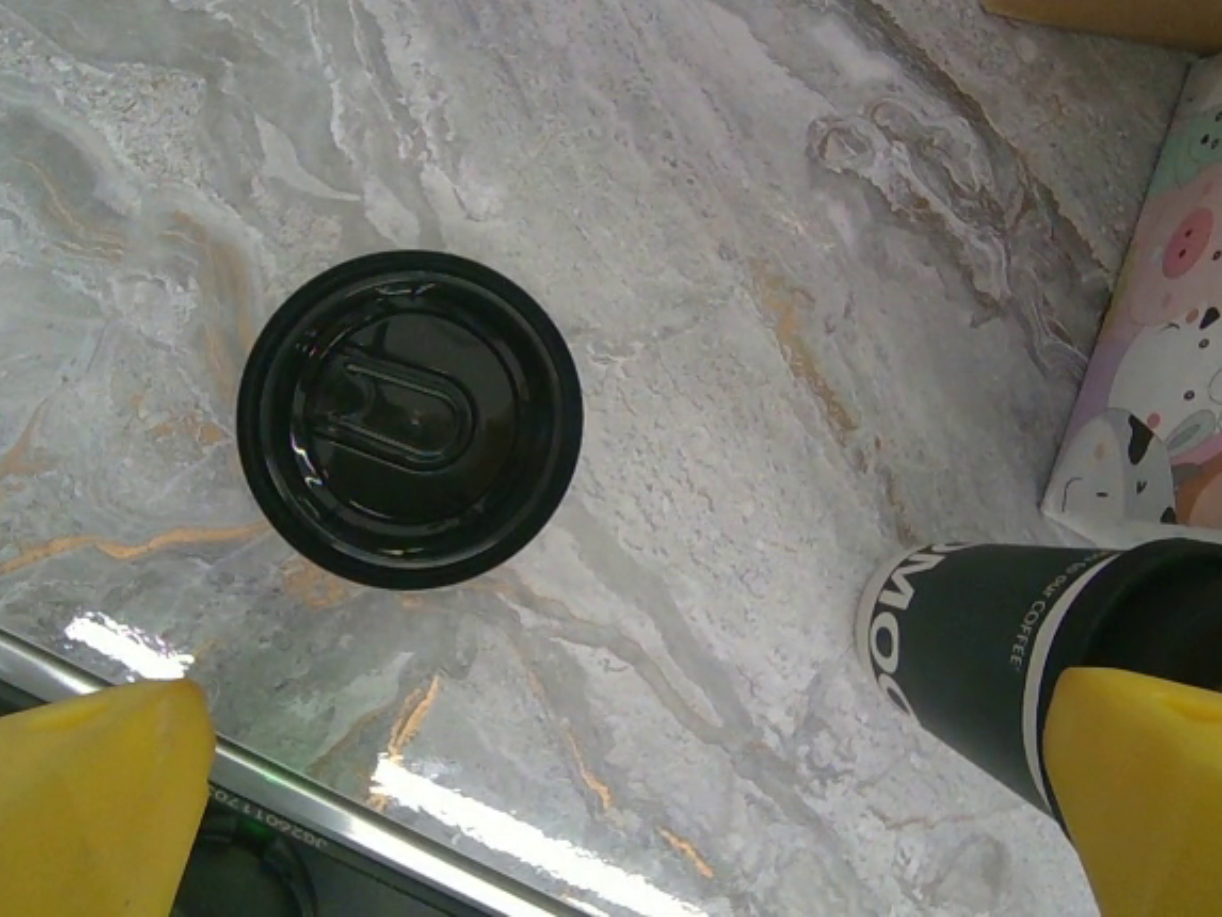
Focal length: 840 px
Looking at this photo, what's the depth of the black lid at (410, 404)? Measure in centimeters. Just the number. 23.7
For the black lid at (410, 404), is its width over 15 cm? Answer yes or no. no
